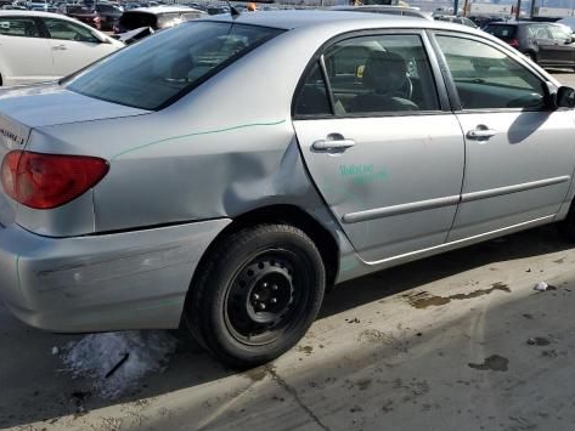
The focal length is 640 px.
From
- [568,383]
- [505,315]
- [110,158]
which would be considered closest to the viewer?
[110,158]

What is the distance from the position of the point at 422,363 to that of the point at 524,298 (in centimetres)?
107

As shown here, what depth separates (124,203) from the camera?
7.98 ft

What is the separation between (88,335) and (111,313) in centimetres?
77

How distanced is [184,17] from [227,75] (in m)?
11.9

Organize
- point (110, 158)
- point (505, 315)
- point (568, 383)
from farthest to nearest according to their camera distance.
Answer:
point (505, 315)
point (568, 383)
point (110, 158)

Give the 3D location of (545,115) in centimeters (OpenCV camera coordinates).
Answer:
(161, -62, 388)

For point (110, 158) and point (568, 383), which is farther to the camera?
point (568, 383)

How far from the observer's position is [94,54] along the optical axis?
10.8 m

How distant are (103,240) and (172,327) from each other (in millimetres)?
535

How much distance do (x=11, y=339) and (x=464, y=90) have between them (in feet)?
8.99

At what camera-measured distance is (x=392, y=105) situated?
10.7ft

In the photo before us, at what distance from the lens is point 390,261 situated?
3365 millimetres

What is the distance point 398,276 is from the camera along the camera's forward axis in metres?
4.03

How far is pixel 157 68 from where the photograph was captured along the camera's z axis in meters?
3.18

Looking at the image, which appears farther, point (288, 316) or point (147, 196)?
point (288, 316)

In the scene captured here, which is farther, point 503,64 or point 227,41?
point 503,64

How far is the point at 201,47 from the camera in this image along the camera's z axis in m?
3.20

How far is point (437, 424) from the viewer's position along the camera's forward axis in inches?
103

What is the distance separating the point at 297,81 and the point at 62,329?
4.74 feet

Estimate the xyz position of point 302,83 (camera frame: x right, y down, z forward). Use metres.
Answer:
(0.07, -0.61, 2.91)

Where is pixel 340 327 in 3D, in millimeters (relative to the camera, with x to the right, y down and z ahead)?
(286, 595, 3403)

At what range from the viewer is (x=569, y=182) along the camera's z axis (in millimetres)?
4121
